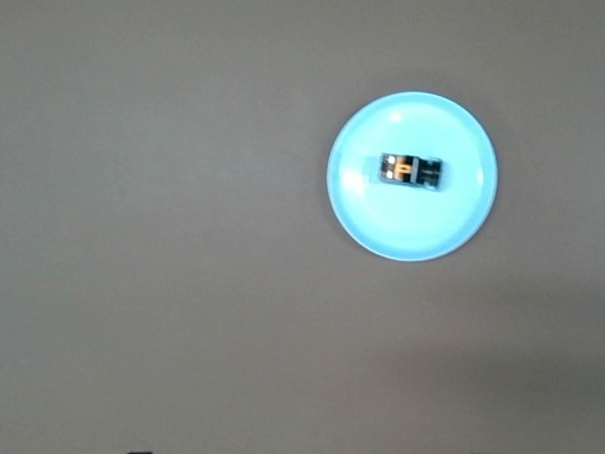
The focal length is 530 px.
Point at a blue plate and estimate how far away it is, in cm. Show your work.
Pixel: (404, 222)
Opposite edges: (352, 236), (472, 116)
Size in the image = √((472 − 352)² + (236 − 116)²) = 170 px
Real size ≈ 18.7 cm
Distance from the camera = focal length × real size / size in the image = 530 × 18.7 / 170 = 58.3 cm
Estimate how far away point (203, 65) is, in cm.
62.0
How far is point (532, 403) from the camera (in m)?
0.626
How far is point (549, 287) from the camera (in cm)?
60.8
